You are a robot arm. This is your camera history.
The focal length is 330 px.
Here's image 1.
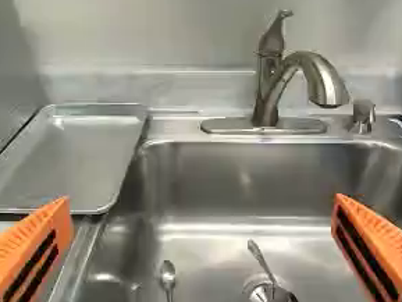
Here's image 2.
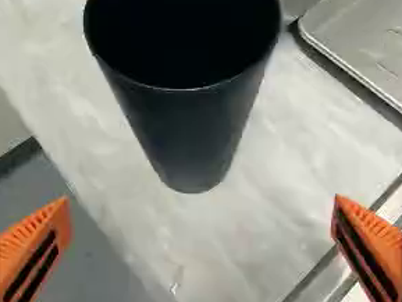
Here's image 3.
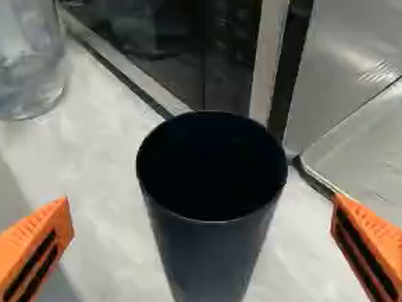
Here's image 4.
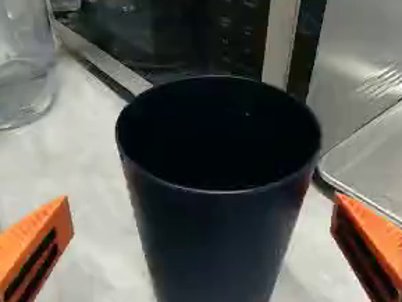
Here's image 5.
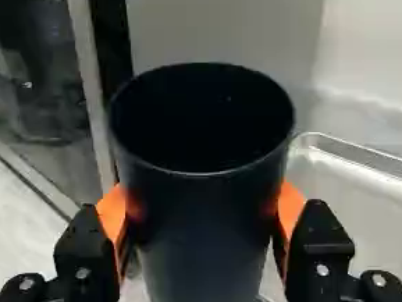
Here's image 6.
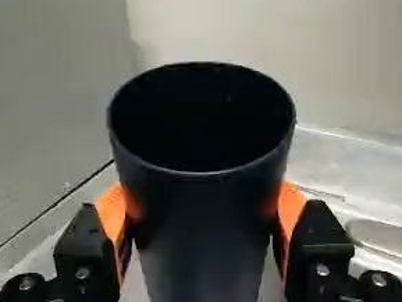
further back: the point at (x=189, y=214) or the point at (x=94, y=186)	point at (x=94, y=186)
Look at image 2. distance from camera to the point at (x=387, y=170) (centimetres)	29
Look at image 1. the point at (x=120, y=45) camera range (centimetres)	71
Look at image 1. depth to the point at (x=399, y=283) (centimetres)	12
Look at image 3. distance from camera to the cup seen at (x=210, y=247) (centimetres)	19
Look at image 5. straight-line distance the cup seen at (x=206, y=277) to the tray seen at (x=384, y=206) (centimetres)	38
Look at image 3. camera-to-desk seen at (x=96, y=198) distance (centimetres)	38
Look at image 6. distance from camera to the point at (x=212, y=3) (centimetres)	48
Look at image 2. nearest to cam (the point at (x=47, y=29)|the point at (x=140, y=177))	point at (x=140, y=177)
